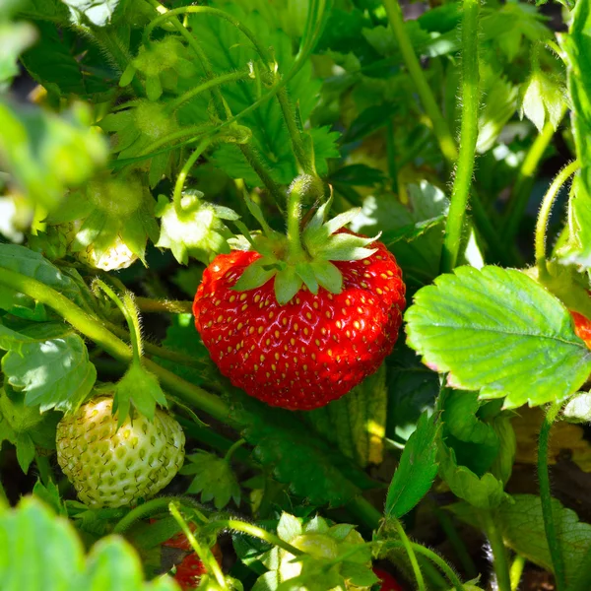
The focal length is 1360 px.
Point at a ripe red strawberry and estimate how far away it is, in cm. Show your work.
Position in the image: (301, 326)
Edges: (203, 340), (400, 314)
Size in pixels = sqrt((400 - 203)^2 + (340 - 314)^2) = 199 px
Actual size ≈ 3.6 cm
Depth = focal length * actual size / size in pixels = 1360 * 3.6 / 199 = 24.6 cm
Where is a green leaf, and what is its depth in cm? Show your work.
Position in the image: (415, 469)
Edges: (397, 517), (434, 417)
Size in pixels = sqrt((434 - 397)^2 + (517 - 417)^2) = 107 px
Actual size ≈ 1.8 cm
Depth = focal length * actual size / size in pixels = 1360 * 1.8 / 107 = 22.9 cm
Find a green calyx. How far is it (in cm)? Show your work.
Position in the image: (304, 247)
Edges: (238, 291), (358, 209)
Size in pixels = sqrt((358 - 238)^2 + (291 - 209)^2) = 145 px
Actual size ≈ 2.6 cm
Depth = focal length * actual size / size in pixels = 1360 * 2.6 / 145 = 24.4 cm
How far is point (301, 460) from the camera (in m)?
0.262
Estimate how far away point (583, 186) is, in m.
0.219
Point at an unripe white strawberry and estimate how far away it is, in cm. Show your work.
Position in the image: (118, 454)
Edges: (57, 450), (183, 457)
Size in pixels = sqrt((183 - 57)^2 + (457 - 450)^2) = 126 px
Actual size ≈ 2.2 cm
Depth = focal length * actual size / size in pixels = 1360 * 2.2 / 126 = 23.7 cm
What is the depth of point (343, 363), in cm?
24.7
